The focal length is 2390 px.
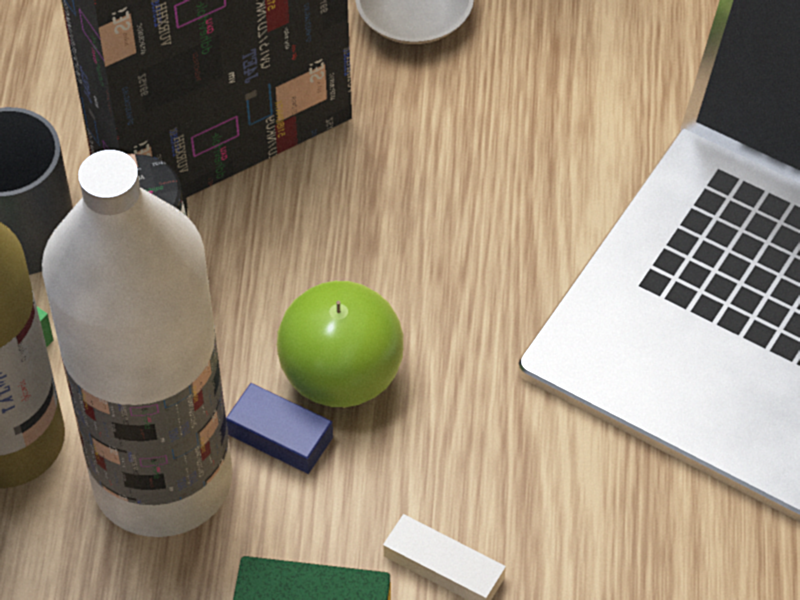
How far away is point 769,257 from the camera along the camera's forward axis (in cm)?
155.9

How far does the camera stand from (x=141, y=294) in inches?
49.66

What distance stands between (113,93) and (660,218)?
37.0cm

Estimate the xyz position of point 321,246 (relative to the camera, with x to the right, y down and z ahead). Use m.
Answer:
(-0.052, -0.035, 1.582)

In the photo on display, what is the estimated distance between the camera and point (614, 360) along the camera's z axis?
4.975 feet

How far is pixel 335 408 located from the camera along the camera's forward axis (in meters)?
1.512

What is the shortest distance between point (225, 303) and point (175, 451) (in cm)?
19.4

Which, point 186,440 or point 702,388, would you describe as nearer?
point 186,440

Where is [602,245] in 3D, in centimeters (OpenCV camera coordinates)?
(13.3, -3.6, 156.6)

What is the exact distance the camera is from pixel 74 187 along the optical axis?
5.283ft

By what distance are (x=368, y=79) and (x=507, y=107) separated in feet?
0.325

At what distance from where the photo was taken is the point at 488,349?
60.47 inches

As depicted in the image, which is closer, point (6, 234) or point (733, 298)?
point (6, 234)

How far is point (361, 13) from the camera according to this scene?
1666 mm

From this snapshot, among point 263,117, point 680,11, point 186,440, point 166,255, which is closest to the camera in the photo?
point 166,255

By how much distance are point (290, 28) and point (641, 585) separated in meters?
0.416

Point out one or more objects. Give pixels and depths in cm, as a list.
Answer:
- block (443, 560): 143.5 cm

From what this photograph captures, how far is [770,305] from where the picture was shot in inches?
60.55
